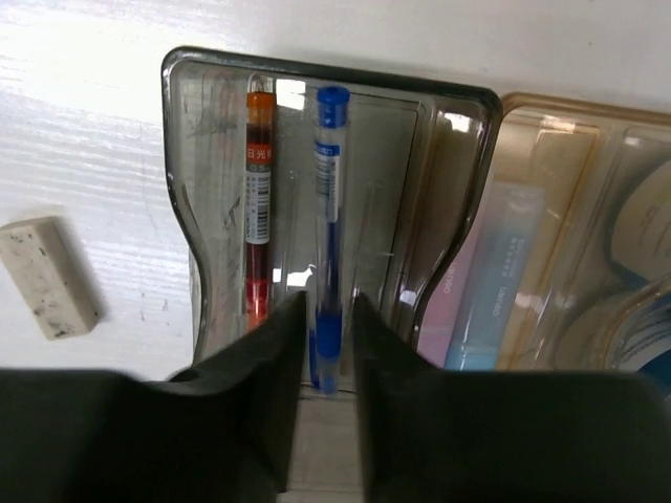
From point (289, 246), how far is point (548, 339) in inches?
5.30

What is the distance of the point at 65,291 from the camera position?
0.577 ft

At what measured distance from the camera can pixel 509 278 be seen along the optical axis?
0.172 meters

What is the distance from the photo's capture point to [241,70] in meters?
0.096

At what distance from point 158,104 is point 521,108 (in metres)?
0.140

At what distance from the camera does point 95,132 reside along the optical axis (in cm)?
15.8

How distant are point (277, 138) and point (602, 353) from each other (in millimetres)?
153

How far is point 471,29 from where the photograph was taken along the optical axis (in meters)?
0.150

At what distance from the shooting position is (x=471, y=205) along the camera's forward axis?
107 mm

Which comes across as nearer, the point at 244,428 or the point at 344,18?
the point at 244,428

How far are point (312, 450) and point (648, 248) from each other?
188mm

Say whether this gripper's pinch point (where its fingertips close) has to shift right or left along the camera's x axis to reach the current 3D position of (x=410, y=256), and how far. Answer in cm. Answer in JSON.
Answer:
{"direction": "right", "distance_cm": 3.5}

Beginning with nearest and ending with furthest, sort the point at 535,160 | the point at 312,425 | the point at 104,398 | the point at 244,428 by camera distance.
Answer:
the point at 104,398 < the point at 244,428 < the point at 535,160 < the point at 312,425

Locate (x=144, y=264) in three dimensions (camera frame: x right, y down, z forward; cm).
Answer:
(-8.9, 0.7, 18.2)

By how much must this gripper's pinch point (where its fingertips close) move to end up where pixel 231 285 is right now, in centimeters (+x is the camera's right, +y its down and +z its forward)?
(-4.1, -0.4, 2.1)

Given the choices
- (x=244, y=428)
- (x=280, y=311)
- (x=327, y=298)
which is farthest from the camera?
(x=327, y=298)

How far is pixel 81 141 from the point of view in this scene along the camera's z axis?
16.0 cm

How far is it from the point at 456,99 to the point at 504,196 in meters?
0.090

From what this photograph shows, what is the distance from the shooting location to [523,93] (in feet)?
0.521

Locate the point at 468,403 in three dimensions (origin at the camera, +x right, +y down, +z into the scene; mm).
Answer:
(10, 12, 32)

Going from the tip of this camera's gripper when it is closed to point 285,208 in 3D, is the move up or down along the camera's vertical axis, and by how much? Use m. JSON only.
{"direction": "up", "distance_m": 0.036}

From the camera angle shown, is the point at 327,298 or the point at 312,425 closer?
the point at 327,298

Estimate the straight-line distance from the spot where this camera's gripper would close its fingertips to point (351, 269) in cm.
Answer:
3.9

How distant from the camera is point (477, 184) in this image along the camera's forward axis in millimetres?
104

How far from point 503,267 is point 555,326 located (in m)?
0.054

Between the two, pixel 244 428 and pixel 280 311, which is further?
pixel 280 311

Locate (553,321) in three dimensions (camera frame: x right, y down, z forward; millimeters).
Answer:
(101, 35, 198)
